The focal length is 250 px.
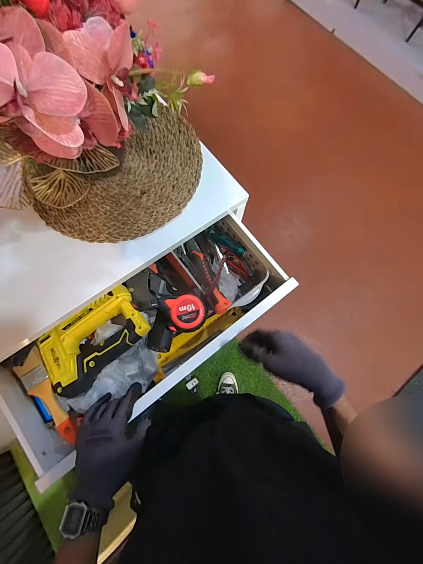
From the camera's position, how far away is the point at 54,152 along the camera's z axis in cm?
29.3

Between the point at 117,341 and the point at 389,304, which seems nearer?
the point at 117,341

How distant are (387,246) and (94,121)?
2.03 m

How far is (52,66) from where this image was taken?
23.1 centimetres

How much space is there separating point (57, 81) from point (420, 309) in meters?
1.97

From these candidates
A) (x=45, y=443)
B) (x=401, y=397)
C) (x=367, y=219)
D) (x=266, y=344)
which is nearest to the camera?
(x=266, y=344)

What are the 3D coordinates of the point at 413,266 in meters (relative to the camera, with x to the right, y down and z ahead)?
(1.348, -0.104, 1.639)

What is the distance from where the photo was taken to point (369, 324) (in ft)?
5.47

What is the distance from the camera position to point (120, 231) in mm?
458

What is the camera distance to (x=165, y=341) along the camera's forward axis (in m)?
0.49

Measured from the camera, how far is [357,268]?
169.5 centimetres

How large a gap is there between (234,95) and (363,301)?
5.860 ft

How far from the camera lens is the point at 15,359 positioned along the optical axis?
0.45m

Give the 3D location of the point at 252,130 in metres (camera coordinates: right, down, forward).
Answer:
(0.337, -1.240, 2.007)

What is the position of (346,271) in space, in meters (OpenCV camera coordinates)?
(0.940, -0.070, 1.704)

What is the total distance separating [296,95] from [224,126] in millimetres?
586

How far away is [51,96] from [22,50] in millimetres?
53

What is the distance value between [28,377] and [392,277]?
76.96 inches

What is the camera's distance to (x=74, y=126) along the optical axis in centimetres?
26.1

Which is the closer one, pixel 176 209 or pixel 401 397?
pixel 176 209

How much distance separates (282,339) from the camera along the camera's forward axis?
0.38 metres

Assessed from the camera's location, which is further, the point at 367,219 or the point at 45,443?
the point at 367,219

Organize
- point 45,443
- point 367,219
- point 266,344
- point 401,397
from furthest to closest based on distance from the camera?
1. point 367,219
2. point 401,397
3. point 45,443
4. point 266,344
